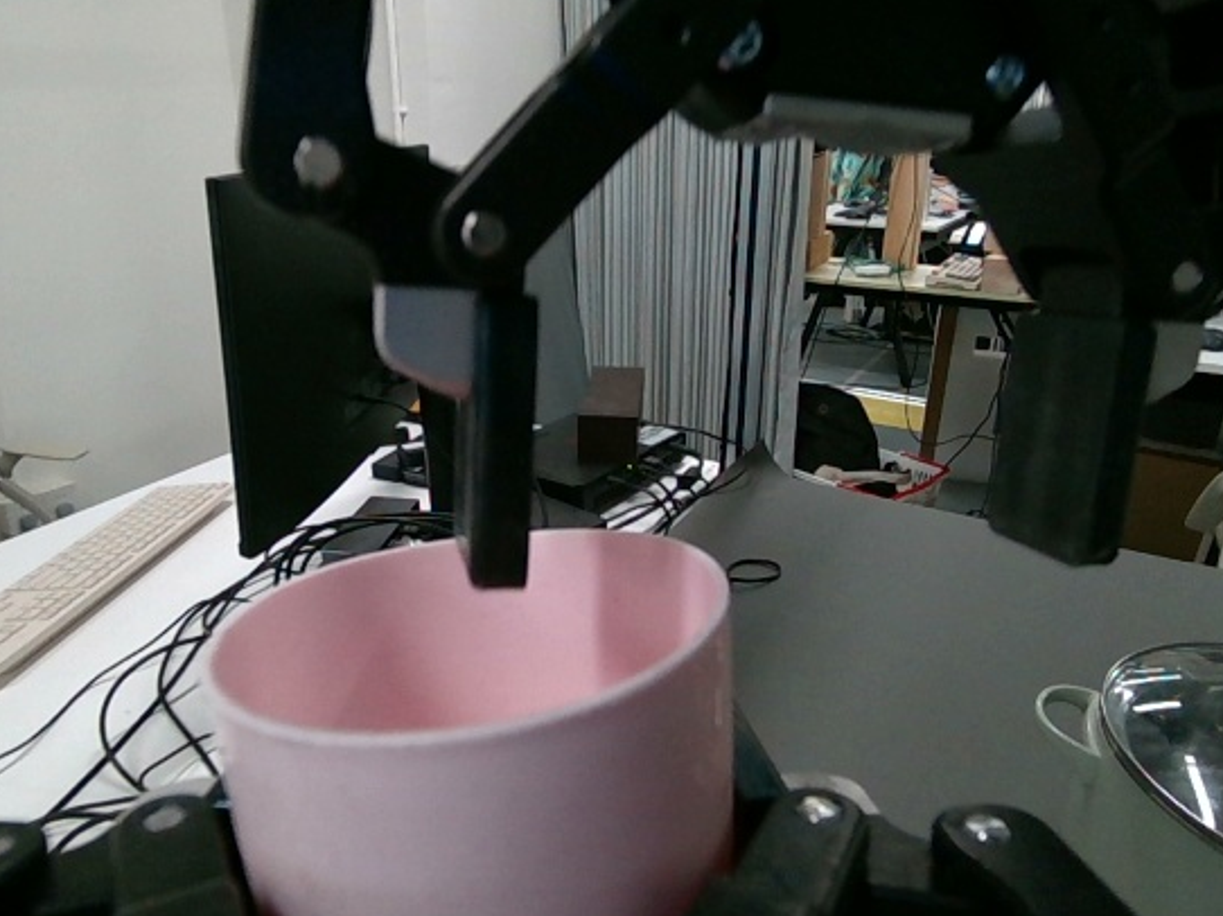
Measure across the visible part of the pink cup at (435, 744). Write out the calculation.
Physical size ≈ 6.1 cm
Edge pixels: (222, 744), (732, 744)
Apparent size = 732 - 222 = 510 px
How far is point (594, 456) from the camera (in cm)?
119.3
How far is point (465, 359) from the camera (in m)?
0.119
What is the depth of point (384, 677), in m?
0.150
